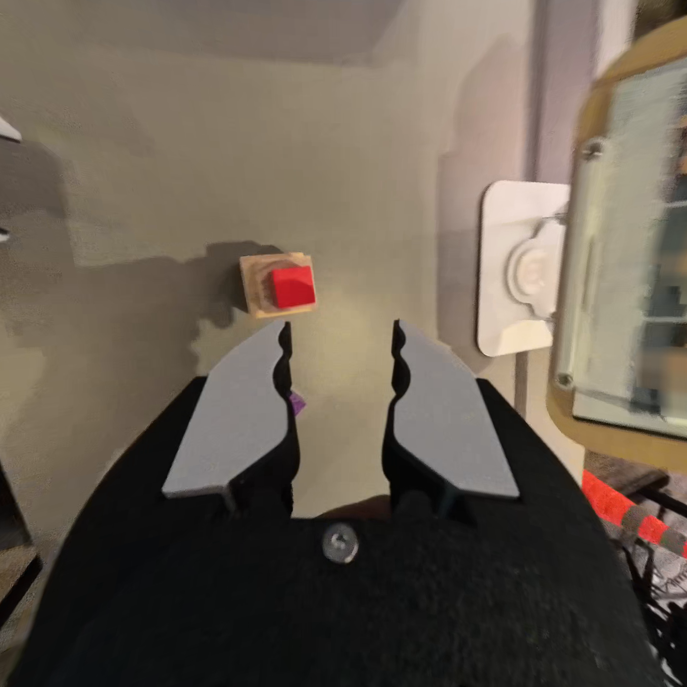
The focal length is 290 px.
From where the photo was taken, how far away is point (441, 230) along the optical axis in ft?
1.133

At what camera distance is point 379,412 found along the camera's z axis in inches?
14.23

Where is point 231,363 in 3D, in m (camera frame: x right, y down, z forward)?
(-0.037, 0.007, 0.096)

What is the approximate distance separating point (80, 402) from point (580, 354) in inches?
17.75

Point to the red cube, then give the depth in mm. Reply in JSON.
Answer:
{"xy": [293, 287], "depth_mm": 186}

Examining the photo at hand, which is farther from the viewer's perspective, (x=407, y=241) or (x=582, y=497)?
(x=407, y=241)

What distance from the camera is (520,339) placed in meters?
0.419

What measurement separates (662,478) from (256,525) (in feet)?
11.193

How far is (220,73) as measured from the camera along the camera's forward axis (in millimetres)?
243

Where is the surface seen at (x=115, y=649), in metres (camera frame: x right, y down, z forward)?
(-0.030, 0.041, 0.038)

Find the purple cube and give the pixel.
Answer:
(296, 403)

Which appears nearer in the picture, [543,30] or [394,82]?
[394,82]

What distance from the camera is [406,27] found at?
0.288 meters

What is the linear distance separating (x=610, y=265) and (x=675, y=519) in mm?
3755

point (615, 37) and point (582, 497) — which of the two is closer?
point (582, 497)

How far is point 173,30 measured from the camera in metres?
0.228

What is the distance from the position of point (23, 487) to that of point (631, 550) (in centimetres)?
347.4

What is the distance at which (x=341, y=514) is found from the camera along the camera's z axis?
35.2cm

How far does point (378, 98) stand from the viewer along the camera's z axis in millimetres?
292
